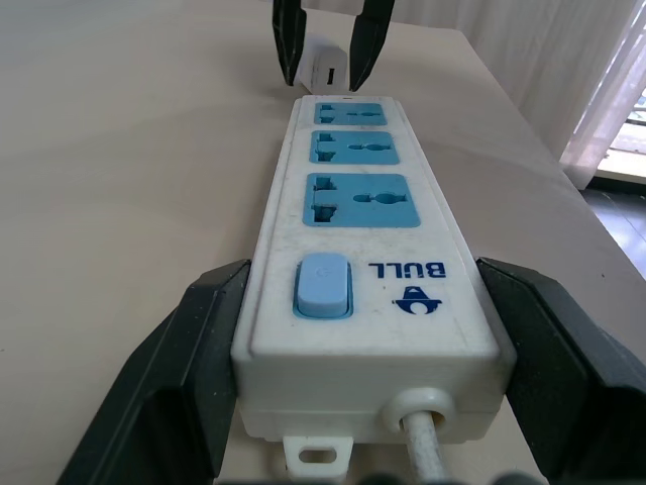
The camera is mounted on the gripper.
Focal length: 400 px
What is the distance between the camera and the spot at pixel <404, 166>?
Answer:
0.144 m
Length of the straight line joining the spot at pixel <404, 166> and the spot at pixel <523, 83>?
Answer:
1.149 m
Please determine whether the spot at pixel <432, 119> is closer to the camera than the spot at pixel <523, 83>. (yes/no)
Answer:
Yes
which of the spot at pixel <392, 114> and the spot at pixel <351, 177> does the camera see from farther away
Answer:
The spot at pixel <392, 114>
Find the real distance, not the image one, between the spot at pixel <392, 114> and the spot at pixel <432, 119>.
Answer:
0.103 m
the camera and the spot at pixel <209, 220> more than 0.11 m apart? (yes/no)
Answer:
Yes
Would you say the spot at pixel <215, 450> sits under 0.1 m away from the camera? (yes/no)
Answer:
Yes
